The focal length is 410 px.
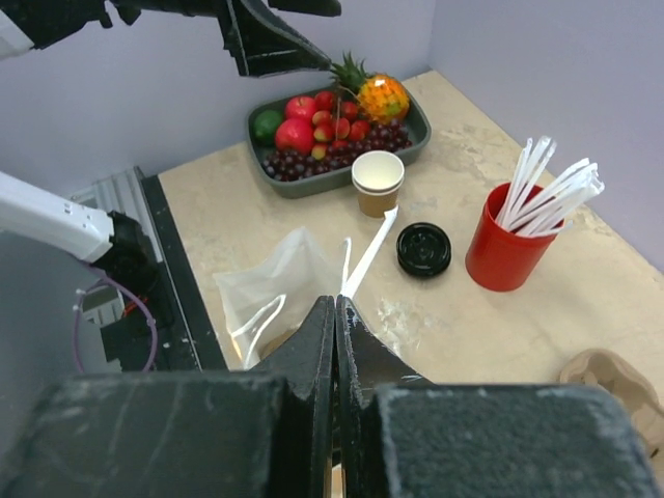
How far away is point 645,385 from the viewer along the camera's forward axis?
1.723ft

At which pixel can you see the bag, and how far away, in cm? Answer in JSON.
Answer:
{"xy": [275, 296], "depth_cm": 47.0}

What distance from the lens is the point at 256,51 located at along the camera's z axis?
1.210 feet

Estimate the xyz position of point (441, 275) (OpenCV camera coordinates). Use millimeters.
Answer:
(172, 34, 695)

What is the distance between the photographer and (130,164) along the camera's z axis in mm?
853

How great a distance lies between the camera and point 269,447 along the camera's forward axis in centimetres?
3.4

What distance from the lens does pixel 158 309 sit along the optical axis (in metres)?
0.676

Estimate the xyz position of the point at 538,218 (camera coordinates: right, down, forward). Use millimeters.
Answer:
(284, -53, 580)

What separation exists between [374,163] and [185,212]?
383 mm

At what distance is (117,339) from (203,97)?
0.490 meters

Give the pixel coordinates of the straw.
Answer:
[368,254]

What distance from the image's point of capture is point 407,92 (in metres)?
0.847

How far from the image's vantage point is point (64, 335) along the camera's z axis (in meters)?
0.667

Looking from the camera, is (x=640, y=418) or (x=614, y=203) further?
(x=614, y=203)

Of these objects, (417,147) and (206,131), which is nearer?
(417,147)

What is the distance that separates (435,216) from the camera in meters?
0.762

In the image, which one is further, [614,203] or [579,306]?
[614,203]

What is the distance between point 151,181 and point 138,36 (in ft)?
0.909

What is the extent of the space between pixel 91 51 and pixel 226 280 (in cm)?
53.8
